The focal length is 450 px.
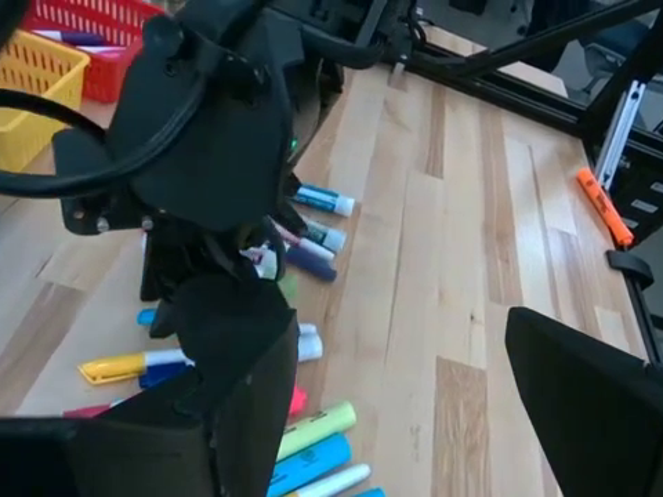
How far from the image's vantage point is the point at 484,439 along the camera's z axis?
0.331 m

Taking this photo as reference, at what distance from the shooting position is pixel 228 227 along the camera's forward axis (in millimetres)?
169

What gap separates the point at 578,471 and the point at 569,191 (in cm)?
57.7

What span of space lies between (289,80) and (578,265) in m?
0.435

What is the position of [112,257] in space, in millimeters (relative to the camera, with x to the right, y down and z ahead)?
(-164, 7, 348)

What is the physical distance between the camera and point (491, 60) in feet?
2.020

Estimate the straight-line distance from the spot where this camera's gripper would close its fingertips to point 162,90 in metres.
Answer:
0.111

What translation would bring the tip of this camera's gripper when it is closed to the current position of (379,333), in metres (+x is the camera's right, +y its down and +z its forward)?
(0.021, 0.050, 0.257)

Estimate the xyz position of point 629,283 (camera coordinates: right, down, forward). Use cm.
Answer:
(34.3, 4.1, 48.6)

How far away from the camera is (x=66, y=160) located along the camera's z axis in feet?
0.679

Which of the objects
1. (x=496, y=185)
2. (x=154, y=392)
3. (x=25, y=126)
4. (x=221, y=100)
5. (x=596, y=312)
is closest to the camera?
(x=154, y=392)

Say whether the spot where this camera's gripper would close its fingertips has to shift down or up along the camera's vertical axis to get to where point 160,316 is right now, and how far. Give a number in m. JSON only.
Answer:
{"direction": "down", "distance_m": 0.024}

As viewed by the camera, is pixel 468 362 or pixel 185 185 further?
pixel 468 362

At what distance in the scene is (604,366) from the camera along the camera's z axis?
0.230 feet

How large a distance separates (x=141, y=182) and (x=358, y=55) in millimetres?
98

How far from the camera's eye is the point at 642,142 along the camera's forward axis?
2.226 feet

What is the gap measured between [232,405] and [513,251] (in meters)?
0.453

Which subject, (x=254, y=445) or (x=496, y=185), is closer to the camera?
(x=254, y=445)

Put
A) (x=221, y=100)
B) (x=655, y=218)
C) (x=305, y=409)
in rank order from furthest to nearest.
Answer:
(x=655, y=218), (x=305, y=409), (x=221, y=100)

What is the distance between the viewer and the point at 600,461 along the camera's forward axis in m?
0.069

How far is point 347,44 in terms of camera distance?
182 mm

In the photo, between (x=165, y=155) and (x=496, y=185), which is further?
(x=496, y=185)

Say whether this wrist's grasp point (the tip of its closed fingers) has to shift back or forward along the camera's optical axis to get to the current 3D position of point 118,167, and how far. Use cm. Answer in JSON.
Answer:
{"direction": "forward", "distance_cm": 4.6}

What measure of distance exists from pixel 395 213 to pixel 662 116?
316.2cm

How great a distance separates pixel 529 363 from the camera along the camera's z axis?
0.300ft

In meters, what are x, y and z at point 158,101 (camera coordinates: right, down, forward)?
(-0.057, -0.048, 0.152)
